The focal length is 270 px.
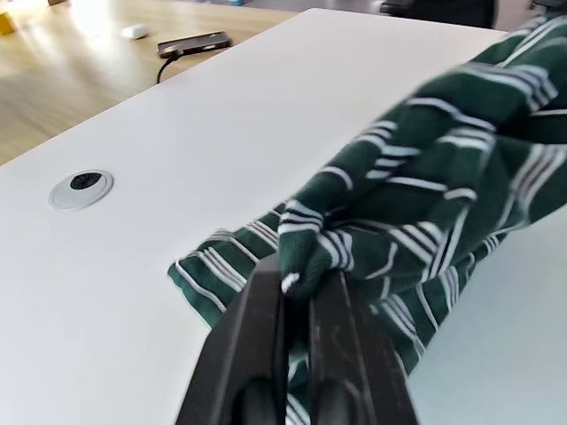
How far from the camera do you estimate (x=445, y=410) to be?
14.4 cm

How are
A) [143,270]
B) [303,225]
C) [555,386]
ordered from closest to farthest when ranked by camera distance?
[303,225] → [555,386] → [143,270]

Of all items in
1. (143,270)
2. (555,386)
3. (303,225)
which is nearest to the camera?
(303,225)

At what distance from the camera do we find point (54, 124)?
0.360m

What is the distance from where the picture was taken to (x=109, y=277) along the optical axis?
20.7cm

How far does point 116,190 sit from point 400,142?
27.3 cm

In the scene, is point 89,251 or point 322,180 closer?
point 322,180

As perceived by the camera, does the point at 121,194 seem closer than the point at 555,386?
No

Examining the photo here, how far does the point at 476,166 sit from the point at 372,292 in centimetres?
5.2

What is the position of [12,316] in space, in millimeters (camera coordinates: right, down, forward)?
(-199, 62, 191)

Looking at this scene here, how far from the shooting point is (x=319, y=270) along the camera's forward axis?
7.1 cm

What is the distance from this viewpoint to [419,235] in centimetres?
8.6

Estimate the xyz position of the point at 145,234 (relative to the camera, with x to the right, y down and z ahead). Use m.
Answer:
(-0.123, 0.003, 0.231)

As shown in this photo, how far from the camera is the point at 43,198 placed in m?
0.265

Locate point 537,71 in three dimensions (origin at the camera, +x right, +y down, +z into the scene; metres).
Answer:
(0.082, -0.053, 0.086)

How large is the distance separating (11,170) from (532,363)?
49.2 cm

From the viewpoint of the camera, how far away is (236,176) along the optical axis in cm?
27.1

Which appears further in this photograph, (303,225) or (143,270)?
(143,270)

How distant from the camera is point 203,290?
180mm

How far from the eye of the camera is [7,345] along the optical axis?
0.585ft

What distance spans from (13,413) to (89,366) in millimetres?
48

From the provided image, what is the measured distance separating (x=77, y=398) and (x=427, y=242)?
20.8cm

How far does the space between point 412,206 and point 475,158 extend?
0.081 feet
